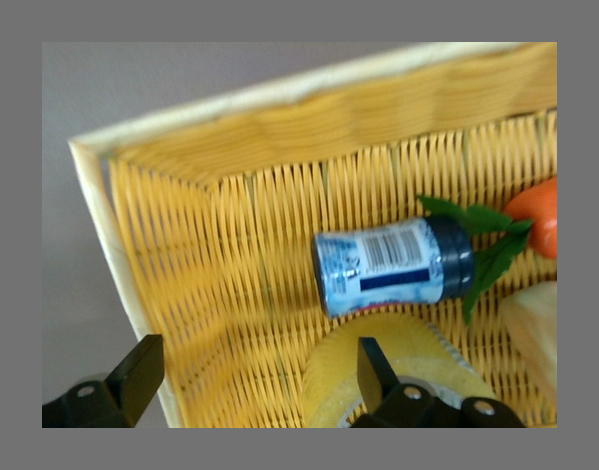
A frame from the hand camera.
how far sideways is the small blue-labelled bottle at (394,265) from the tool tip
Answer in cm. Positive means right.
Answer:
6.5
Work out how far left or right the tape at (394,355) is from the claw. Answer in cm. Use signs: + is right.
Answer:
6.9
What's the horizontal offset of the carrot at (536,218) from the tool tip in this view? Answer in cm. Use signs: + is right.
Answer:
14.3
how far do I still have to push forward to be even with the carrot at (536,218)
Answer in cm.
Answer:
1.5
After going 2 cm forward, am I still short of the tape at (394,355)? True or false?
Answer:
false
